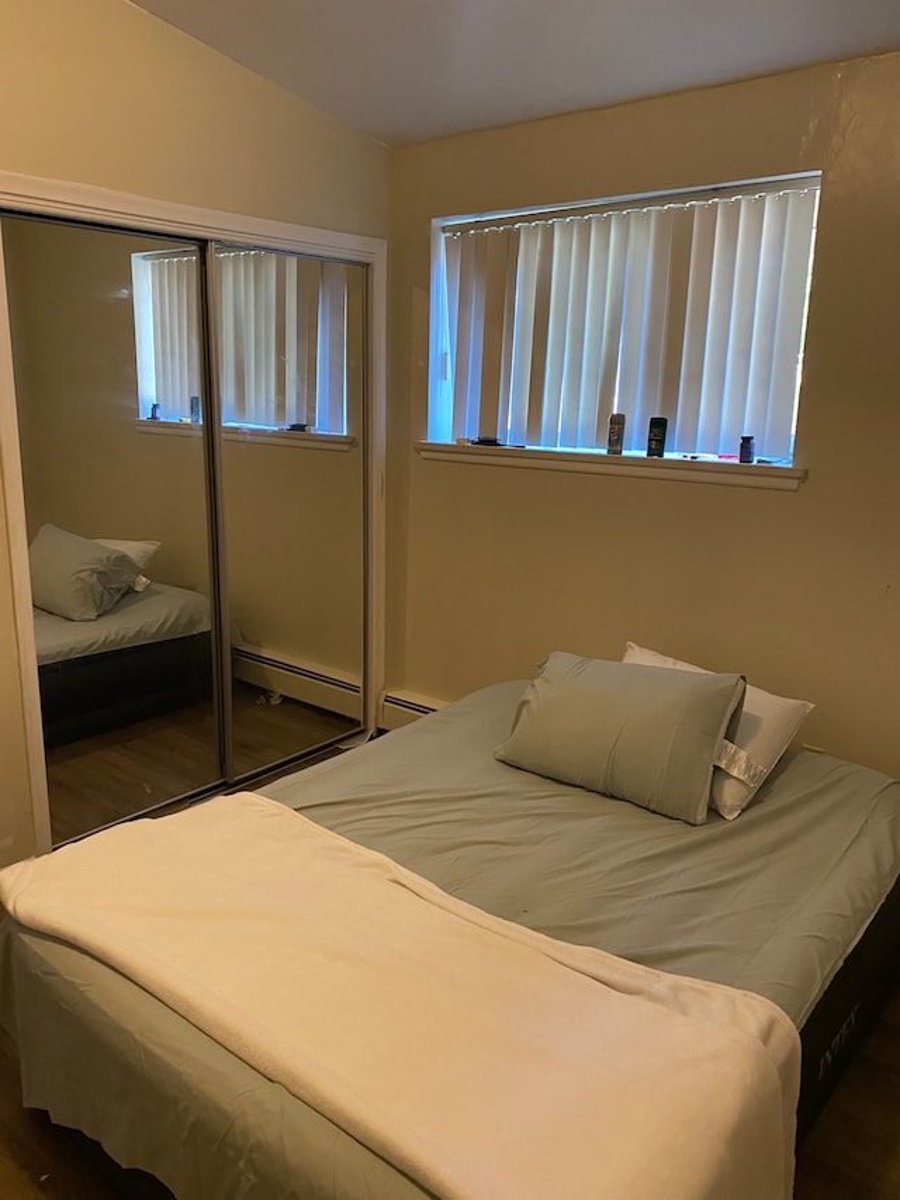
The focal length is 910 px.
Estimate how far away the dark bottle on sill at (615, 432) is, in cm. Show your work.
Opposite edges: (618, 413), (614, 455)
Physical size ≈ 13.8 cm
Size in pixels = √((618 - 614)² + (455 - 413)²) = 42 px
Distance from the camera = focal length · physical size / size in pixels = 910 · 13.8 / 42 = 299.0 cm
